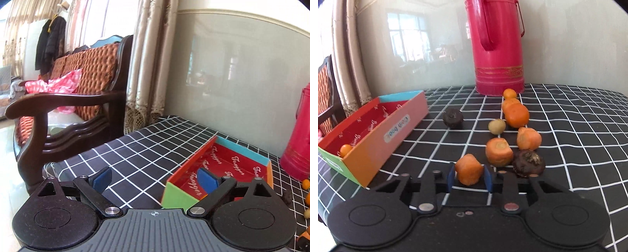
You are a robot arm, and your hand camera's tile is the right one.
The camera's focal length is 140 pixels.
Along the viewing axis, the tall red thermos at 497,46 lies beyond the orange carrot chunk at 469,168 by 17.2 centimeters.
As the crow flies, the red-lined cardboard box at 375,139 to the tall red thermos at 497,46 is 31.9 centimeters.
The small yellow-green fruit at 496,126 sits 21.5 centimeters from the camera.
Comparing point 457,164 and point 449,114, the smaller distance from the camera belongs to point 457,164.
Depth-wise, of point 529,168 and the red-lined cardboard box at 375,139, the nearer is point 529,168.
